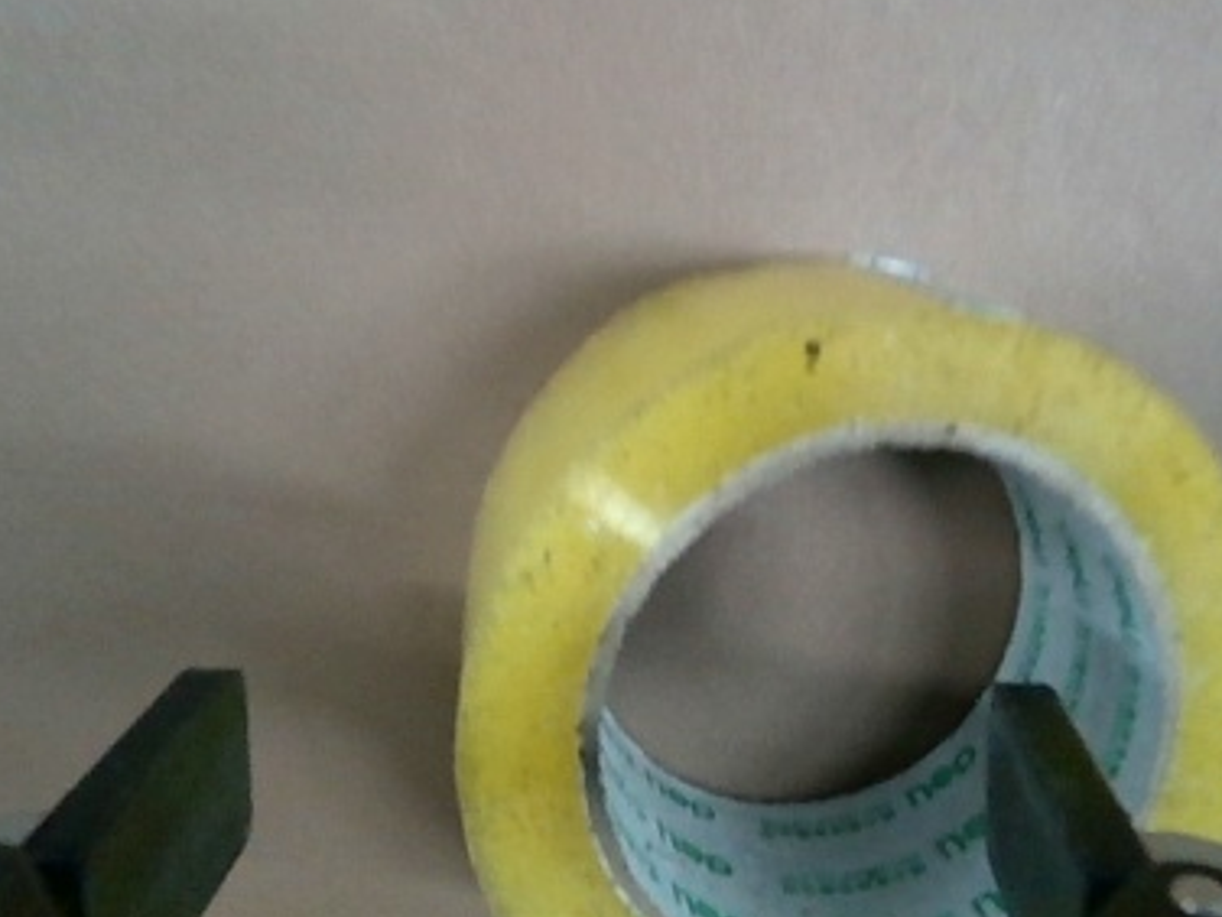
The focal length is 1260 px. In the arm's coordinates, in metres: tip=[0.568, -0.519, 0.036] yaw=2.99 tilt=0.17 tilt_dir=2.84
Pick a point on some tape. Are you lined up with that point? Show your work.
Tape: pixel (671, 908)
Where the gripper would land: (620, 750)
Gap right in the picture ≈ 0.007 m
Gap up in the picture ≈ -0.024 m
Picture right, in the arm's axes = (cos(yaw), sin(yaw)) = (cos(2.99), sin(2.99)) = (-0.989, 0.151)
Picture up, in the arm's axes = (-sin(yaw), cos(yaw)) = (-0.151, -0.989)
Move = gap right × picture right + gap up × picture up = 0.007 × (-0.989, 0.151) + (-0.024) × (-0.151, -0.989) = (-0.003, 0.025) m
New position = tip + move = (0.568, -0.519) + (-0.003, 0.025) = (0.565, -0.494) m
Distance to move = √((-0.003)² + 0.025²) = 0.025 m
Lined up (within 0.02 m)? 0.025 ≥ 0.02, so no
